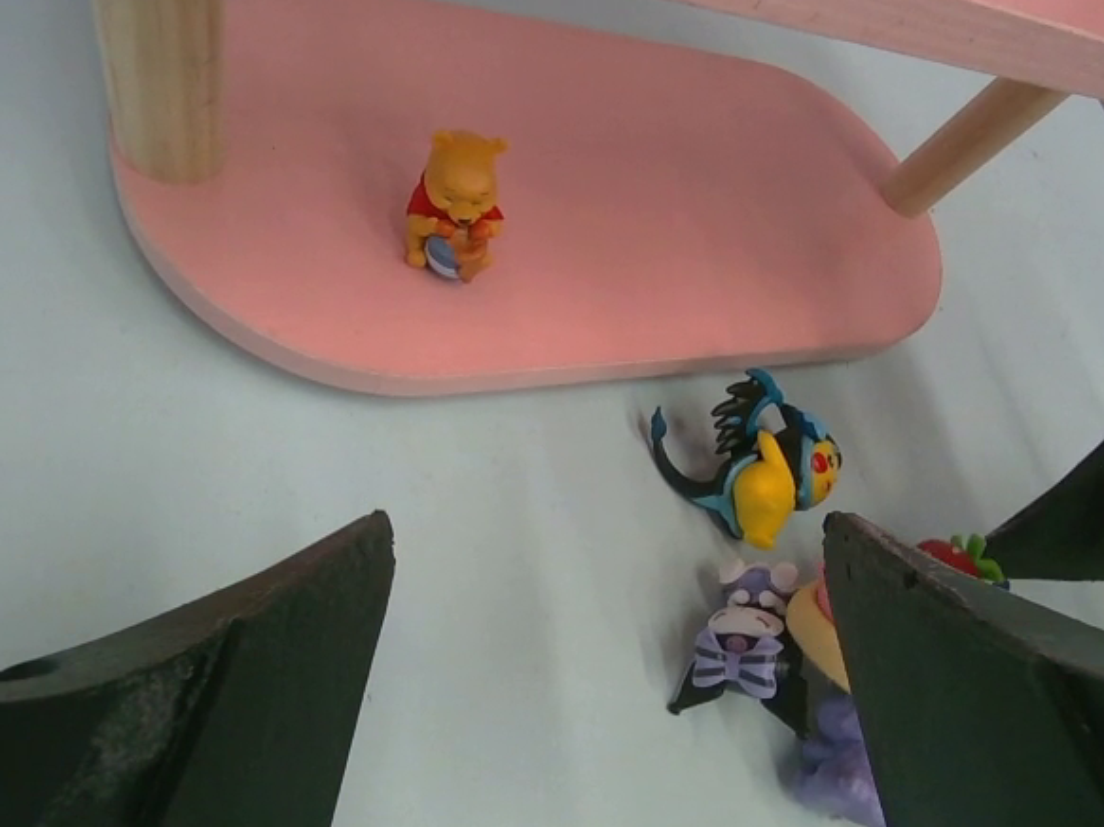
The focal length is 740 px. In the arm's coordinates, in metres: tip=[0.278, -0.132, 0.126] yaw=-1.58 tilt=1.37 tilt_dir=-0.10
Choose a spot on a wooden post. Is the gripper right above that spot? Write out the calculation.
Wooden post: pixel (158, 29)
Where the gripper would land: (455, 642)
Error right in the image ≈ -0.111 m
Error up in the image ≈ 0.125 m
Image right, in the arm's axes = (cos(yaw), sin(yaw)) = (cos(-1.58), sin(-1.58)) = (-0.009, -1.000)
Image up, in the arm's axes = (-sin(yaw), cos(yaw)) = (1.000, -0.009)
Move = error right * image right + error up * image up = -0.111 * (-0.009, -1.000) + 0.125 * (1.000, -0.009) = (0.126, 0.110) m
Target = tip + move = (0.278, -0.132) + (0.126, 0.110) = (0.404, -0.022) m
Length of the move = sqrt(0.126^2 + 0.110^2) = 0.167 m
Lined up (within 0.02 m)? 0.167 >= 0.02, so no
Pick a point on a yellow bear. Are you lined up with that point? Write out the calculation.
Yellow bear: pixel (451, 205)
Where the gripper would land: (455, 642)
Error right in the image ≈ -0.029 m
Error up in the image ≈ 0.123 m
Image right, in the arm's axes = (cos(yaw), sin(yaw)) = (cos(-1.58), sin(-1.58)) = (-0.009, -1.000)
Image up, in the arm's axes = (-sin(yaw), cos(yaw)) = (1.000, -0.009)
Move = error right * image right + error up * image up = -0.029 * (-0.009, -1.000) + 0.123 * (1.000, -0.009) = (0.123, 0.028) m
Target = tip + move = (0.278, -0.132) + (0.123, 0.028) = (0.401, -0.104) m
Length of the move = sqrt(0.123^2 + 0.028^2) = 0.126 m
Lined up (within 0.02 m)? 0.126 >= 0.02, so no
